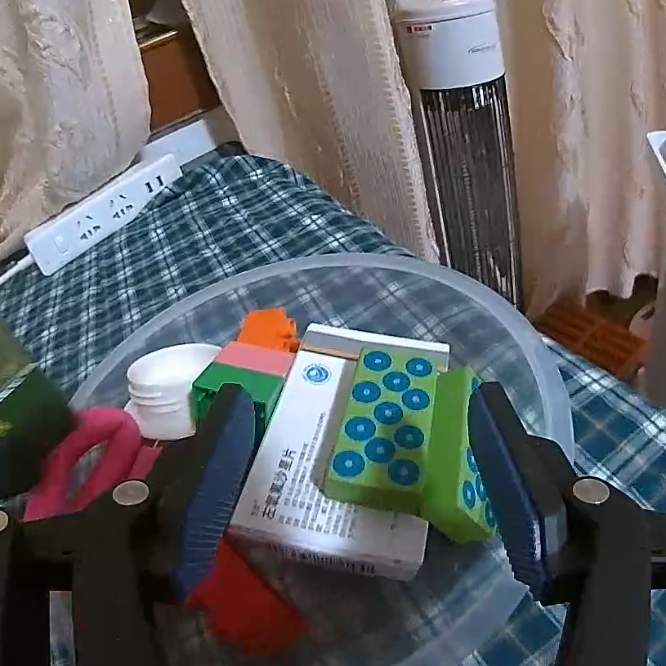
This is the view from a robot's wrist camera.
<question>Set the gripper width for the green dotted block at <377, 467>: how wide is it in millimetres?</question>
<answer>29mm</answer>
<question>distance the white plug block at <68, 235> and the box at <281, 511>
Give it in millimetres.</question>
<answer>416mm</answer>
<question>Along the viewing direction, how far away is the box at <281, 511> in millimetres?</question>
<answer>148mm</answer>
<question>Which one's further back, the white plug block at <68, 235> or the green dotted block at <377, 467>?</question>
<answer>the white plug block</answer>
